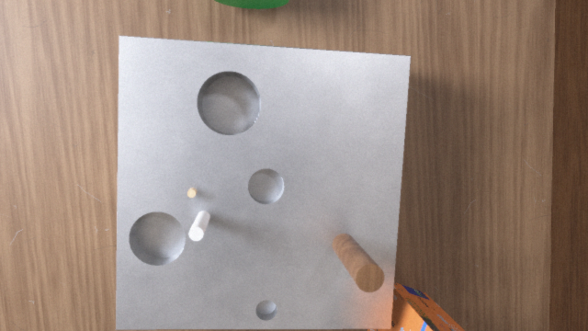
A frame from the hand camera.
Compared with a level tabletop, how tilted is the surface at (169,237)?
0 degrees
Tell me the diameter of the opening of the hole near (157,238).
1 inch
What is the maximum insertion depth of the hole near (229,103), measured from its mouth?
1 inch
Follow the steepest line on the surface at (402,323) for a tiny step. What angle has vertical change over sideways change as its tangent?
90 degrees
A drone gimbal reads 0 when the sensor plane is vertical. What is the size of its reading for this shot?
82 degrees
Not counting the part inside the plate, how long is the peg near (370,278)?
2 inches
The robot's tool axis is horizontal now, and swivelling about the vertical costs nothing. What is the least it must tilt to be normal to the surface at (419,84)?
90 degrees
